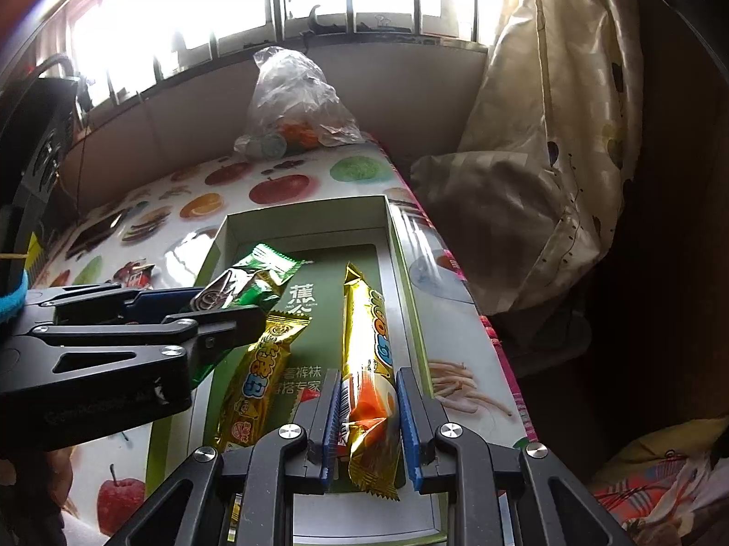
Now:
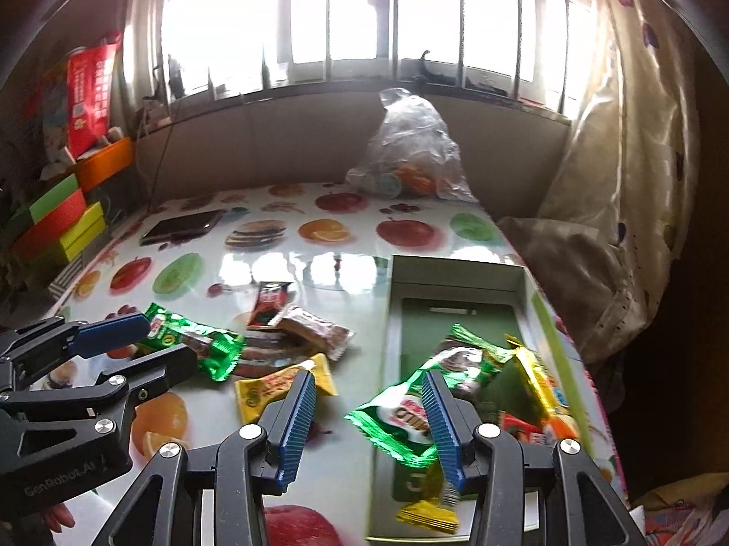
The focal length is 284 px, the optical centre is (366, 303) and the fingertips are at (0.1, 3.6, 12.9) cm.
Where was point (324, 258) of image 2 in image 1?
[192, 233]
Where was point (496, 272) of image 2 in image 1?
[351, 207]
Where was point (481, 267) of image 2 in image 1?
[329, 205]
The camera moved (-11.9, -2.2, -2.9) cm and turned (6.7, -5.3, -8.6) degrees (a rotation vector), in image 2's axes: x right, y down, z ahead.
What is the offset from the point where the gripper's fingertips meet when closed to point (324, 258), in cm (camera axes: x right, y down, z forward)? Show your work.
In image 1: (192, 233)
Lens distortion: too large to triangulate
Estimated depth ≈ 34.6 cm
Right of the camera = (x - centre x) × depth / focal length = (324 - 366) × 34.6 / 284 = -5.1 cm
Down from the camera = (y - centre y) × depth / focal length = (258 - 303) × 34.6 / 284 = -5.5 cm
Offset = (right, down, depth) - fingertips = (-5.1, -5.5, 34.6) - (0.1, 3.6, 12.9) = (-5.2, -9.1, 21.7) cm
Would the fingertips close on that exact spot? no
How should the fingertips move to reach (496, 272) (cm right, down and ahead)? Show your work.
In image 1: (351, 207)
Lens distortion: too large to triangulate
Estimated depth ≈ 27.8 cm
Right of the camera ≈ 13.8 cm
Down from the camera ≈ -3.3 cm
Offset = (right, down, depth) - fingertips = (13.8, -3.3, 27.8) - (0.1, 3.6, 12.9) = (13.7, -6.9, 14.9) cm
Would the fingertips close on that exact spot? no
